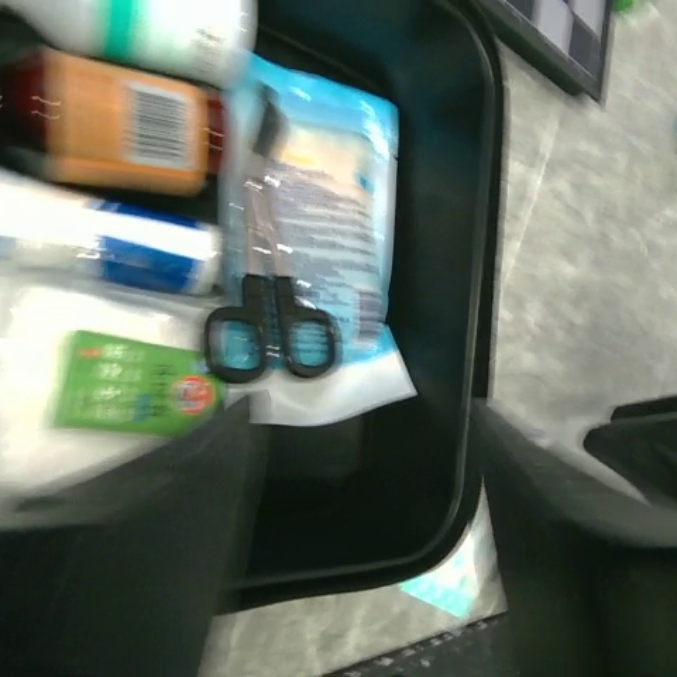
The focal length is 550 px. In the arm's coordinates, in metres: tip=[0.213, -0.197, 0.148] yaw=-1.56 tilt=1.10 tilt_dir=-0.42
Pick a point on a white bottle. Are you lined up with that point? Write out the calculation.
White bottle: pixel (200, 41)
Spot straight below the gripper: (188, 391)
Error right in the image ≈ -0.018 m (as if seen from straight overhead; perspective puts the point's pixel right of the landing spot)
Error up in the image ≈ 0.138 m
Image right, in the arm's axes = (cos(yaw), sin(yaw)) = (cos(-1.56), sin(-1.56)) = (0.011, -1.000)
Image up, in the arm's axes = (-sin(yaw), cos(yaw)) = (1.000, 0.011)
Move = error right × image right + error up × image up = -0.018 × (0.011, -1.000) + 0.138 × (1.000, 0.011) = (0.138, 0.020) m
New position = tip + move = (0.213, -0.197) + (0.138, 0.020) = (0.351, -0.177) m
Length of the move = √(0.138² + 0.020²) = 0.139 m
Lined up (within 0.02 m)? 0.139 ≥ 0.02, so no
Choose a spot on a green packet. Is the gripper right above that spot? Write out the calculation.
Green packet: pixel (123, 384)
Spot straight below the gripper: (188, 391)
Error right in the image ≈ -0.037 m
Error up in the image ≈ 0.004 m
Image right, in the arm's axes = (cos(yaw), sin(yaw)) = (cos(-1.56), sin(-1.56)) = (0.011, -1.000)
Image up, in the arm's axes = (-sin(yaw), cos(yaw)) = (1.000, 0.011)
Move = error right × image right + error up × image up = -0.037 × (0.011, -1.000) + 0.004 × (1.000, 0.011) = (0.004, 0.037) m
New position = tip + move = (0.213, -0.197) + (0.004, 0.037) = (0.217, -0.160) m
Length of the move = √(0.004² + 0.037²) = 0.037 m
Lined up (within 0.02 m)? 0.037 ≥ 0.02, so no
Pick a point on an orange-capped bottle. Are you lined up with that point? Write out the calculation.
Orange-capped bottle: pixel (107, 126)
Spot straight below the gripper: (188, 391)
Error right in the image ≈ -0.049 m
Error up in the image ≈ 0.094 m
Image right, in the arm's axes = (cos(yaw), sin(yaw)) = (cos(-1.56), sin(-1.56)) = (0.011, -1.000)
Image up, in the arm's axes = (-sin(yaw), cos(yaw)) = (1.000, 0.011)
Move = error right × image right + error up × image up = -0.049 × (0.011, -1.000) + 0.094 × (1.000, 0.011) = (0.093, 0.050) m
New position = tip + move = (0.213, -0.197) + (0.093, 0.050) = (0.306, -0.147) m
Length of the move = √(0.093² + 0.050²) = 0.106 m
Lined up (within 0.02 m)? 0.106 ≥ 0.02, so no
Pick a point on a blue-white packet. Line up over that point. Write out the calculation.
Blue-white packet: pixel (333, 168)
Spot straight below the gripper: (188, 391)
Error right in the image ≈ 0.060 m
Error up in the image ≈ 0.113 m
Image right, in the arm's axes = (cos(yaw), sin(yaw)) = (cos(-1.56), sin(-1.56)) = (0.011, -1.000)
Image up, in the arm's axes = (-sin(yaw), cos(yaw)) = (1.000, 0.011)
Move = error right × image right + error up × image up = 0.060 × (0.011, -1.000) + 0.113 × (1.000, 0.011) = (0.114, -0.059) m
New position = tip + move = (0.213, -0.197) + (0.114, -0.059) = (0.327, -0.256) m
Length of the move = √(0.114² + (-0.059)²) = 0.128 m
Lined up before moving (within 0.02 m)? 0.128 ≥ 0.02, so no
